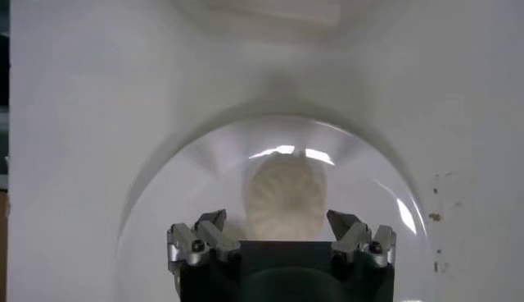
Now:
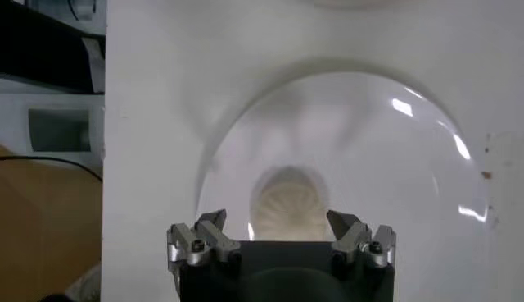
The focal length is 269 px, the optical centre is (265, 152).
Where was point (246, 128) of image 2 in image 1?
[165, 178]
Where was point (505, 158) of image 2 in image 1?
[454, 199]
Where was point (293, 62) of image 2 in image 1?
[223, 100]
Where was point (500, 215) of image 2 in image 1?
[448, 260]
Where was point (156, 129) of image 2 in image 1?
[68, 177]
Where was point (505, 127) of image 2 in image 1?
[453, 166]
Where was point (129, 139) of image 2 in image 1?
[36, 189]
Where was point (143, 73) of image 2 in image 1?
[52, 114]
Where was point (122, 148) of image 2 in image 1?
[27, 200]
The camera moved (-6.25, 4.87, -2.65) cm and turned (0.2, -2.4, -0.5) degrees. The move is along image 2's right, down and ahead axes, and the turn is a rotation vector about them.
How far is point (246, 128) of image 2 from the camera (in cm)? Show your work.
Match in image 1: (165, 178)
Lens distortion: small
With the camera's turn undone = (165, 178) rotated by (-0.2, 2.4, 0.5) degrees = (177, 178)
Disparity in x = 177 - 246 = -69 px
Pixels from centre = 177 - 265 = -88 px
Depth = (focal length · move right - pixels from centre · move ahead) / disparity = (269 · (-6.25) - (-88) · (-2.65)) / (-69) = (-1681.25 - 233.2) / (-69) = -1914.45 / (-69) = 27.7 cm
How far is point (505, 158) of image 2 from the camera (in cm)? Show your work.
Match in image 1: (454, 199)
Lens distortion: small
With the camera's turn undone = (454, 199) rotated by (-0.2, 2.4, 0.5) degrees = (471, 203)
Disparity in y = 203 - 158 = 45 px
Pixels from centre = 203 - 152 = 51 px
Depth = (focal length · move down - pixels from centre · move ahead) / disparity = (269 · 4.87 - 51 · (-2.65)) / 45 = (1310.03 - (-135.15)) / 45 = 1445.18 / 45 = 32.1 cm
